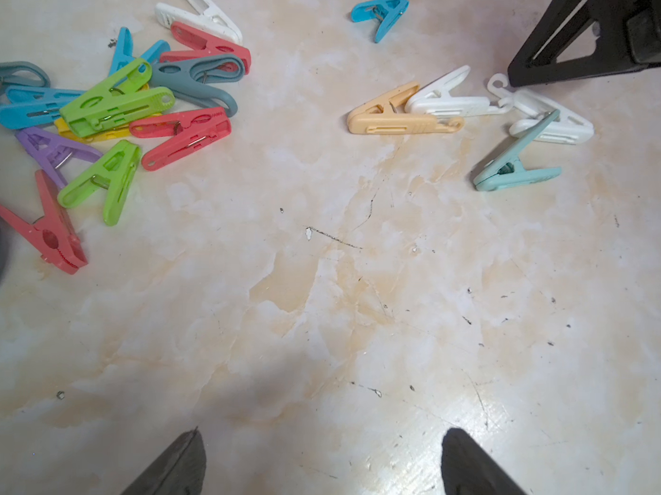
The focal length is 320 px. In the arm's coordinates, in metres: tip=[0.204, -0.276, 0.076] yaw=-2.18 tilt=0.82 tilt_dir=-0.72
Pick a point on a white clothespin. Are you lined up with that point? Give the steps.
White clothespin: at (572, 130)
Spot straight below the gripper: (301, 431)
Offset right in the picture ≈ 0.196 m
Offset up in the picture ≈ 0.186 m
Picture right, in the arm's axes = (cos(yaw), sin(yaw)) = (cos(-2.18), sin(-2.18)) = (-0.572, -0.820)
Picture up, in the arm's axes = (-sin(yaw), cos(yaw)) = (0.820, -0.572)
Move = offset right × picture right + offset up × picture up = 0.196 × (-0.572, -0.820) + 0.186 × (0.820, -0.572) = (0.040, -0.267) m
New position = tip + move = (0.204, -0.276) + (0.040, -0.267) = (0.244, -0.543) m
Length of the move = √(0.040² + (-0.267)²) = 0.270 m
Lined up (within 0.02 m)? 0.270 ≥ 0.02, so no
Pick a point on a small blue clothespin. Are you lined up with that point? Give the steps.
Small blue clothespin: at (505, 173)
Spot straight below the gripper: (301, 431)
Offset right in the picture ≈ 0.136 m
Offset up in the picture ≈ 0.147 m
Picture right, in the arm's axes = (cos(yaw), sin(yaw)) = (cos(-2.18), sin(-2.18)) = (-0.572, -0.820)
Picture up, in the arm's axes = (-sin(yaw), cos(yaw)) = (0.820, -0.572)
Move = offset right × picture right + offset up × picture up = 0.136 × (-0.572, -0.820) + 0.147 × (0.820, -0.572) = (0.043, -0.196) m
New position = tip + move = (0.204, -0.276) + (0.043, -0.196) = (0.247, -0.472) m
Length of the move = √(0.043² + (-0.196)²) = 0.201 m
Lined up (within 0.02 m)? 0.201 ≥ 0.02, so no
